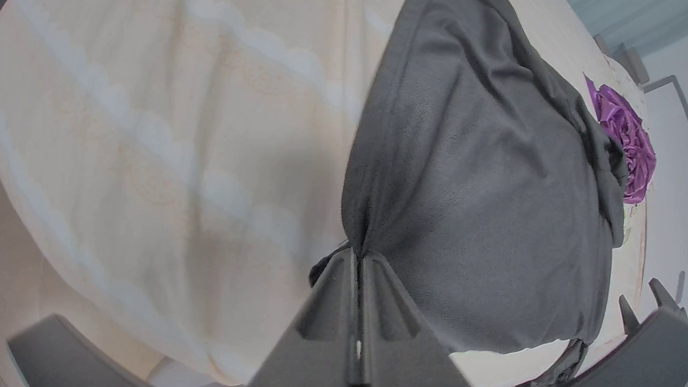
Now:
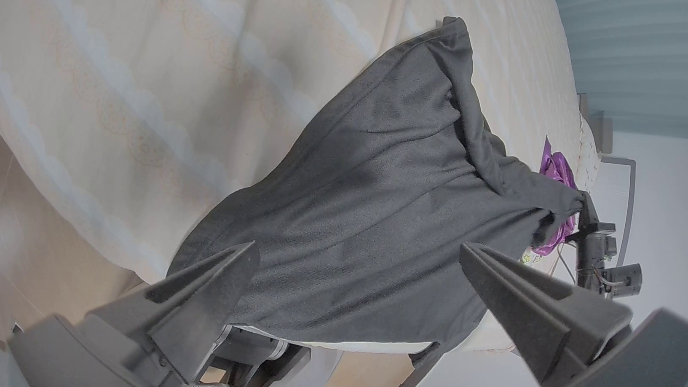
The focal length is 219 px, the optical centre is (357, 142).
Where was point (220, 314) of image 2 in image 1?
on the gripper
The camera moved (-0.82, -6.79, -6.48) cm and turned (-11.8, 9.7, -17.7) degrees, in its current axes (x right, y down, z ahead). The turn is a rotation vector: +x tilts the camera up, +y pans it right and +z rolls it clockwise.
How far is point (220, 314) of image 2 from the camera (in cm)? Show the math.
In image 1: it moves with the camera, so can't triangulate
Depth by eye ≈ 5.7 cm
